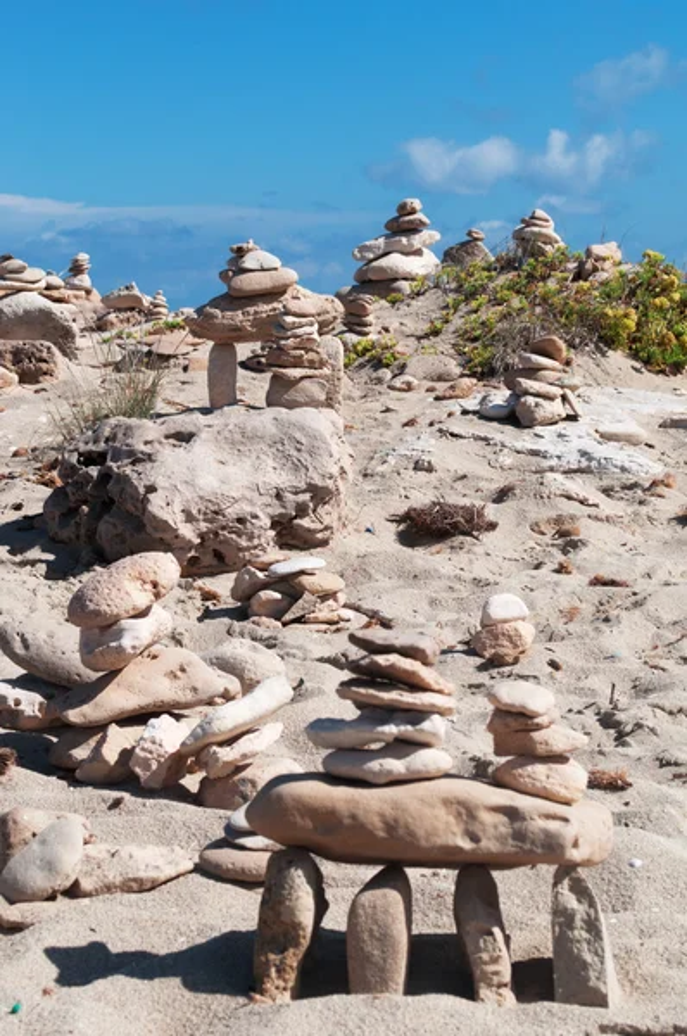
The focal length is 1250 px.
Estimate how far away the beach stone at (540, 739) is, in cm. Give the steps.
Endpoints: (494, 748), (587, 738)
Real size ≈ 26.3 cm
Size in the image = √((587 - 494)² + (748 - 738)²) = 94 px
Distance from the camera = focal length × real size / size in the image = 1250 × 26.3 / 94 = 349.7 cm
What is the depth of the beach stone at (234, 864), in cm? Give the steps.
Endpoints: (197, 859), (266, 870)
Real size ≈ 22.0 cm
Size in the image = √((266 - 197)² + (870 - 859)²) = 70 px
Distance from the camera = focal length × real size / size in the image = 1250 × 22.0 / 70 = 392.9 cm
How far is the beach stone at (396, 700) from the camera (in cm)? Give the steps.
Endpoints: (336, 690), (456, 705)
Real size ≈ 32.8 cm
Size in the image = √((456 - 336)² + (705 - 690)²) = 121 px
Distance from the camera = focal length × real size / size in the image = 1250 × 32.8 / 121 = 338.8 cm
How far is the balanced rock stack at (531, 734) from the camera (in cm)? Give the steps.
Endpoints: (535, 684), (535, 796)
Real size ≈ 31.3 cm
Size in the image = 796 - 684 = 112 px
Distance from the camera = focal length × real size / size in the image = 1250 × 31.3 / 112 = 349.3 cm
